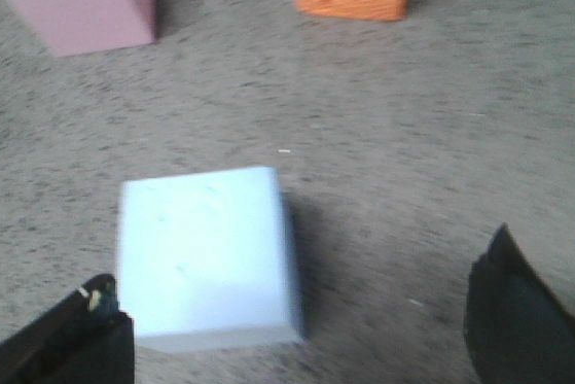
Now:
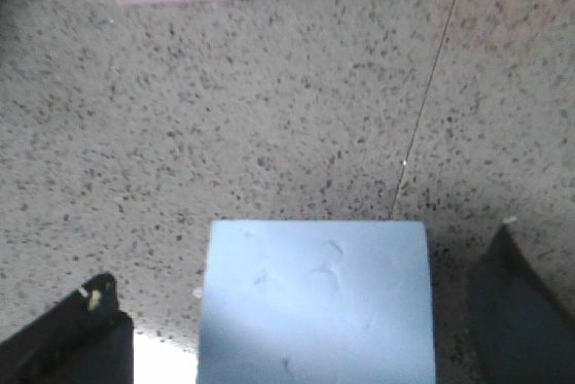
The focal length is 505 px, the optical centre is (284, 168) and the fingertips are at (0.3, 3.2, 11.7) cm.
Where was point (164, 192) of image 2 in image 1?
[100, 192]
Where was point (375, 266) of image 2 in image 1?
[239, 198]
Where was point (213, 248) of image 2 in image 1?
[127, 200]
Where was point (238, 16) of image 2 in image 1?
[151, 57]
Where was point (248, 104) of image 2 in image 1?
[162, 120]
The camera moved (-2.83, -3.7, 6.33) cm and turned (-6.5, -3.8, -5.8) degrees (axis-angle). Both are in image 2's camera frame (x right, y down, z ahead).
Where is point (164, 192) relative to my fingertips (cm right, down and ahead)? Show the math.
Match in image 1: (100, 192)
Lens distortion: small
Corrected for the turn = (100, 192) rotated by (6.5, 3.8, 5.8) degrees = (138, 118)
Parallax in y = 118 - 192 = -74 px
Pixels from centre = 118 - 168 = -50 px
Depth = (focal length · move down - pixels from centre · move ahead) / parallax = (505 · (-3.7) - (-50) · 6.33) / (-74) = (-1868.5 - (-316.5)) / (-74) = -1552 / (-74) = 21.0 cm
Right of the camera = (x - centre x) · depth / focal length = (164 - 284) · 21.0 / 505 = -5.0 cm
Down from the camera = (y - centre y) · depth / focal length = (192 - 168) · 21.0 / 505 = 1.0 cm
Offset = (right, down, depth) - fingertips = (-5.0, 1.0, 21.0) - (0.3, 3.2, 11.7) = (-5.3, -2.2, 9.3) cm
Between the fingers? no
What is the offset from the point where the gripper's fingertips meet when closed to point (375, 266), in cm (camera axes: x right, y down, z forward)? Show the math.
Match in image 1: (239, 198)
Lens distortion: small
Corrected for the turn = (239, 198) rotated by (6.5, 3.8, 5.8) degrees = (273, 138)
Parallax in y = 138 - 266 = -128 px
Pixels from centre = 138 - 168 = -30 px
Depth = (focal length · move down - pixels from centre · move ahead) / parallax = (505 · (-3.7) - (-30) · 6.33) / (-128) = (-1868.5 - (-189.9)) / (-128) = -1678.6 / (-128) = 13.1 cm
Right of the camera = (x - centre x) · depth / focal length = (375 - 284) · 13.1 / 505 = 2.4 cm
Down from the camera = (y - centre y) · depth / focal length = (266 - 168) · 13.1 / 505 = 2.5 cm
Offset = (right, down, depth) - fingertips = (2.4, 2.5, 13.1) - (0.3, 3.2, 11.7) = (2.1, -0.7, 1.4) cm
Between the fingers? no
